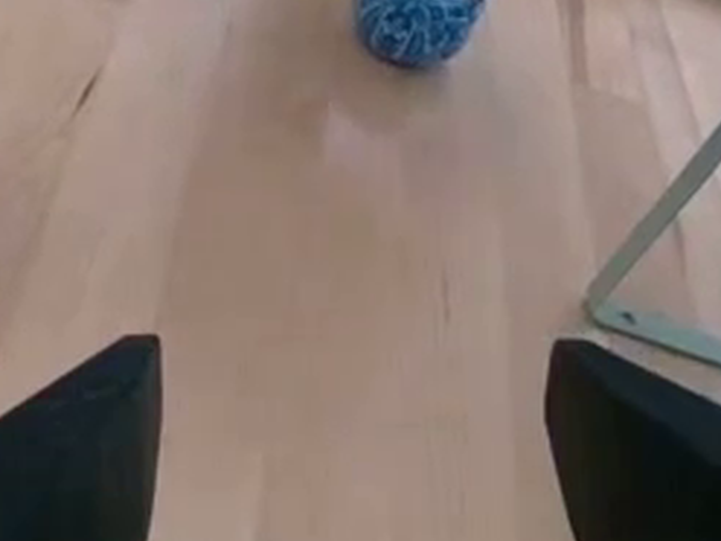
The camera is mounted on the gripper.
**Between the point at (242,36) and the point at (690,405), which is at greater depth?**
the point at (242,36)

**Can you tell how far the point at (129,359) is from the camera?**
9.7 cm

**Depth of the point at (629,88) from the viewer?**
53.8 cm

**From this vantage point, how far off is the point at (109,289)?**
33.4 cm

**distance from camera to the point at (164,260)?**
35.1 cm

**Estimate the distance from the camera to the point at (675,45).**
58.7 cm

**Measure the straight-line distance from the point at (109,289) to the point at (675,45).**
40.5 cm

